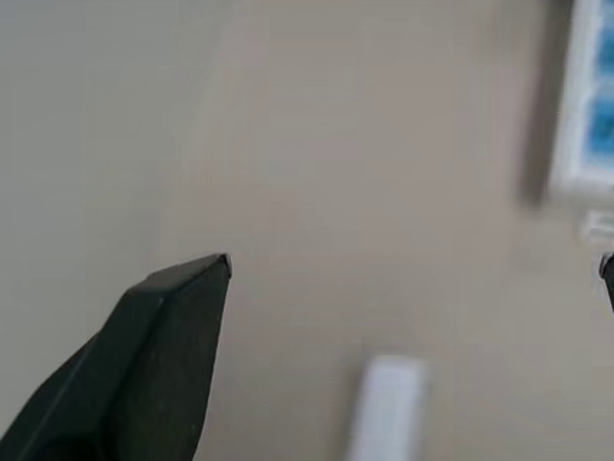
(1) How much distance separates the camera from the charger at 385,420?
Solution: I'd say 20.7 centimeters.
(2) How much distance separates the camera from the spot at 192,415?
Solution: I'd say 8.3 centimeters.
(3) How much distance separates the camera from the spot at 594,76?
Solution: I'd say 24.4 centimeters.
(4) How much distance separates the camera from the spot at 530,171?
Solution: I'd say 27.2 centimeters.
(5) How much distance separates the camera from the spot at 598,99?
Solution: I'd say 24.0 centimeters.
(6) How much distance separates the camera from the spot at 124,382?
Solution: I'd say 6.4 centimeters.
